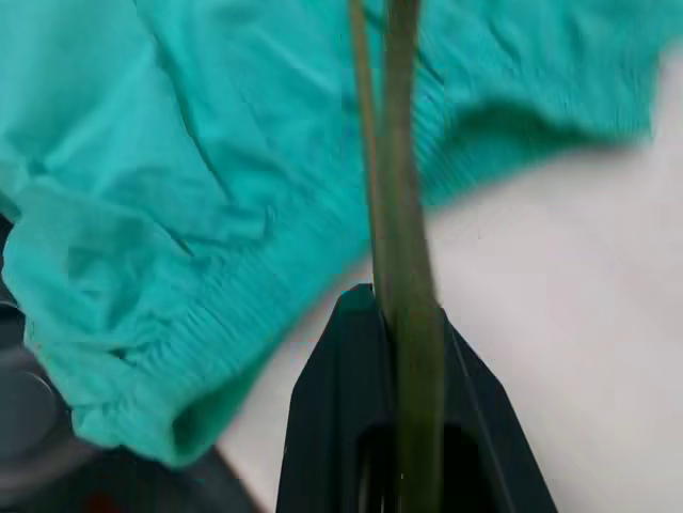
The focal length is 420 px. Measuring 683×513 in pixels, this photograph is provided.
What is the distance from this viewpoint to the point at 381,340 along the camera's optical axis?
6.9cm

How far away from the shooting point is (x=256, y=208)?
119 mm

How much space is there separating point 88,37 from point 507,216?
0.480ft

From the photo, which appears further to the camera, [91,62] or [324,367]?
[91,62]

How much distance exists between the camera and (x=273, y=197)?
0.120m

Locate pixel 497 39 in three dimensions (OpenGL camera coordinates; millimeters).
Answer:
(49, 66, -126)

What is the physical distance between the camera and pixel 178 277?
0.117 metres

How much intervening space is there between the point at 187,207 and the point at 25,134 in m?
0.055

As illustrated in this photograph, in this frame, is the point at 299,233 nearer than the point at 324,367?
No

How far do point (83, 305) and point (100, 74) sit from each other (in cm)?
6.9

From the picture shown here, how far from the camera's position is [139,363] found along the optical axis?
0.375 feet

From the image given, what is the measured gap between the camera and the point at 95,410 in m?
0.118

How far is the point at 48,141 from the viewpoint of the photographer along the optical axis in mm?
123

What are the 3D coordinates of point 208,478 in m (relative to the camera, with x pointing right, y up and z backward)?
(-0.039, -0.068, -0.127)

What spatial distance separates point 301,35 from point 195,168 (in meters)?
0.052

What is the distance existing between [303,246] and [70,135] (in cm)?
7.7

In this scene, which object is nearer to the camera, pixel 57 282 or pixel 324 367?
pixel 324 367

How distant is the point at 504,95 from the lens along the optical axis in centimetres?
12.2

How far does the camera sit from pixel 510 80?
12.4cm

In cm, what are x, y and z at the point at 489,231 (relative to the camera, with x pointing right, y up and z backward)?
(5.2, 0.9, -14.3)
